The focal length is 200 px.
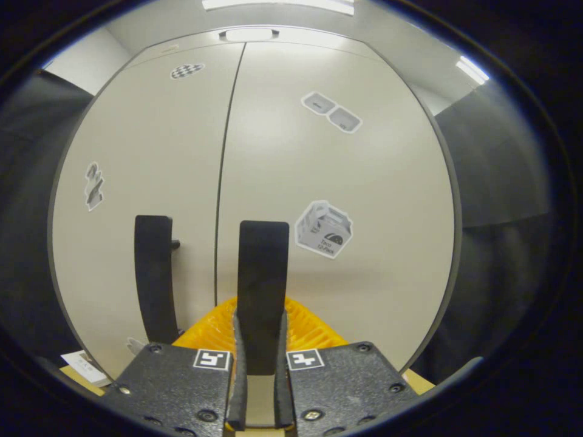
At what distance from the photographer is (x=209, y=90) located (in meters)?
0.16

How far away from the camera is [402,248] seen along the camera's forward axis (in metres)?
0.16

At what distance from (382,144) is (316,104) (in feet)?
0.27

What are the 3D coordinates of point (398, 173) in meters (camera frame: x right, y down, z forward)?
(0.108, -0.050, 0.168)

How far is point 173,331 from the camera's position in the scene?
0.304 ft

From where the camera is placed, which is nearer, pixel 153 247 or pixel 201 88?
pixel 153 247

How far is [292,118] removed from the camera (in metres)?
0.16

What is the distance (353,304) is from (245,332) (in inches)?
3.78

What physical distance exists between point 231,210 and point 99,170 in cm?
17.0

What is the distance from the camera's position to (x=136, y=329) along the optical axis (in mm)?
120

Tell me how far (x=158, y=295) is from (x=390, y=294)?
0.628ft

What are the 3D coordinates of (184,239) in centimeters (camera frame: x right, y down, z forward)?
(-8.7, 1.9, 14.0)

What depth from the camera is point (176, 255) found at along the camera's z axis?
0.451 ft

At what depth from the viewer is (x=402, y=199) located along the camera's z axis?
165 millimetres

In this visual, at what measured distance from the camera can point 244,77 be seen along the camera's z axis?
16.7cm

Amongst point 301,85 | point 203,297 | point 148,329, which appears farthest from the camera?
point 301,85

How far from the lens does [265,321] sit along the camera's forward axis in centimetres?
10.3

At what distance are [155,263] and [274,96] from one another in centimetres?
20.3

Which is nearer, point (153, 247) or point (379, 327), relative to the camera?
point (153, 247)

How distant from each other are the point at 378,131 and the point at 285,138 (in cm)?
10.2

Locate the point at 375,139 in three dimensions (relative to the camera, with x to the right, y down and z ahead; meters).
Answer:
(0.089, -0.090, 0.170)

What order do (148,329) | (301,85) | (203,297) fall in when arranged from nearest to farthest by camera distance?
(148,329), (203,297), (301,85)

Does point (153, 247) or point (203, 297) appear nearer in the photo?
point (153, 247)
